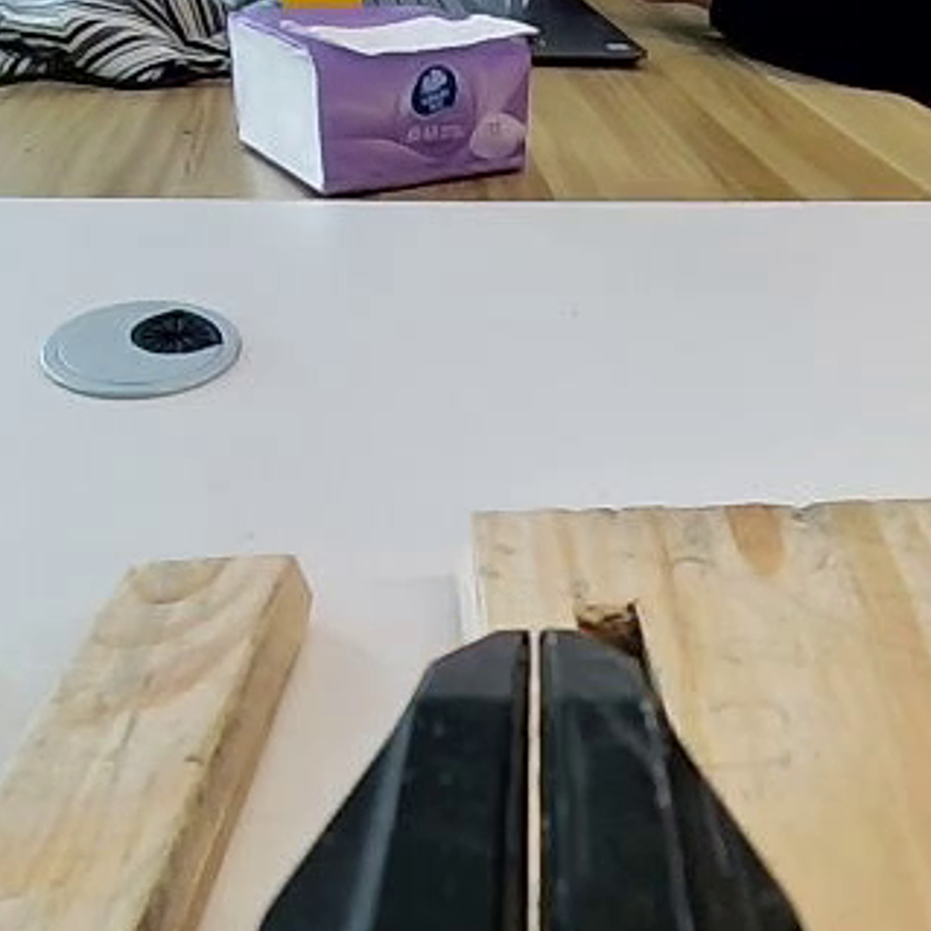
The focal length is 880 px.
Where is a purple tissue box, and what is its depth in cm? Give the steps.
Position in the image: (386, 94)
Opposite edges: (234, 96), (529, 108)
Apparent span = sqrt((529 - 234)^2 + (108 - 96)^2) = 295 px
True span: about 15.4 cm
Depth = focal length * true span / apparent span = 880 * 15.4 / 295 = 45.9 cm
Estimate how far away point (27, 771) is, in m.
0.148
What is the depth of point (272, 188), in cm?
44.5
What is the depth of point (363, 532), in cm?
23.0
